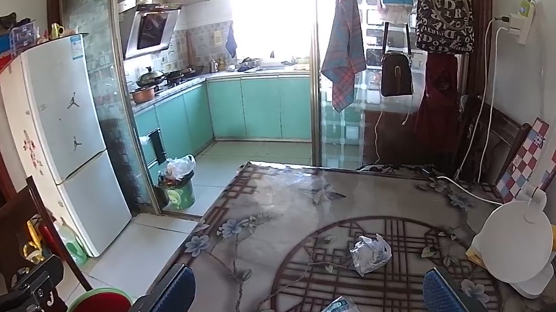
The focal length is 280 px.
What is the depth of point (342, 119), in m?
1.288
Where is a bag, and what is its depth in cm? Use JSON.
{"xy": [444, 15], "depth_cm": 74.9}
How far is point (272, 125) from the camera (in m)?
2.889
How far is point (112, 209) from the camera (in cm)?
163.4
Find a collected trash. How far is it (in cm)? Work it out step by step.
Location: (370, 254)
Edges: (352, 261), (387, 242)
Apparent size = sqrt((387 - 352)^2 + (261 - 242)^2) = 40 px
Real size ≈ 7.1 cm
Distance from the camera = focal length * real size / apparent size = 280 * 7.1 / 40 = 49.7 cm
